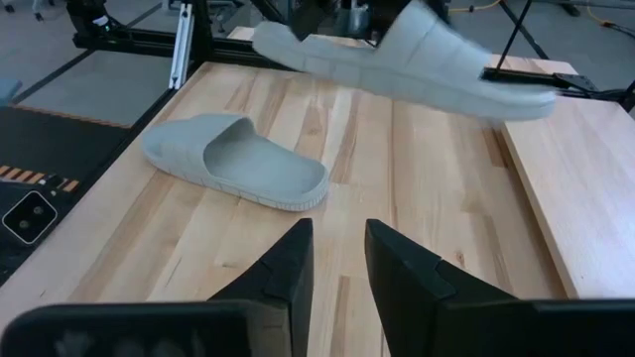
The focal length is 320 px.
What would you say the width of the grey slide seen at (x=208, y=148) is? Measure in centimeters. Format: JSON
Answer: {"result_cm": 10.0}
